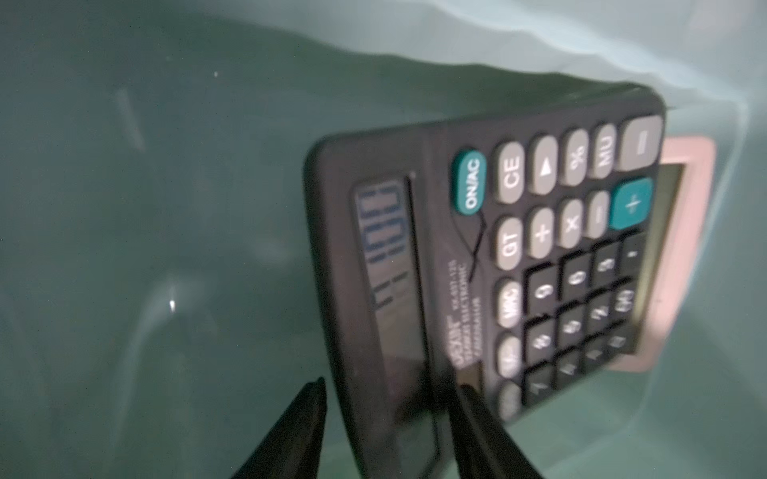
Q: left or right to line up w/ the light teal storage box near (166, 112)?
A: Left
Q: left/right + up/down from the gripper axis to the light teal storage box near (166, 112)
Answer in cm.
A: 6.6 cm left; 8.5 cm up
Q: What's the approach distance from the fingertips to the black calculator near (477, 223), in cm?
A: 1.4 cm
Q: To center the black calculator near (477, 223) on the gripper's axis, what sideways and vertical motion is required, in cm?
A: 2.8 cm right; 5.6 cm up
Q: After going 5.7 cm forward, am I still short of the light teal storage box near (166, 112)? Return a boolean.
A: False
